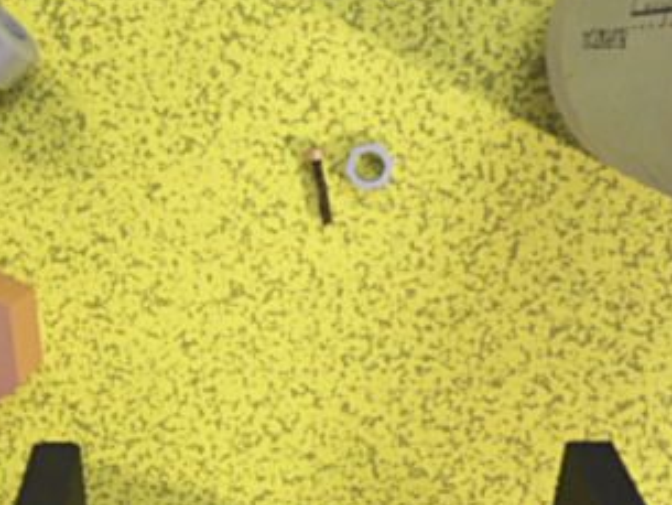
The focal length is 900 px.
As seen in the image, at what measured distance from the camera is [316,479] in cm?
21.9

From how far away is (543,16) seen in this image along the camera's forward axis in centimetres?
19.5

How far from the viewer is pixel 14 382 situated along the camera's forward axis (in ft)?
0.644

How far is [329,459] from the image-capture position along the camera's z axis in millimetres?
218

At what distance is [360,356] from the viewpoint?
0.212 m

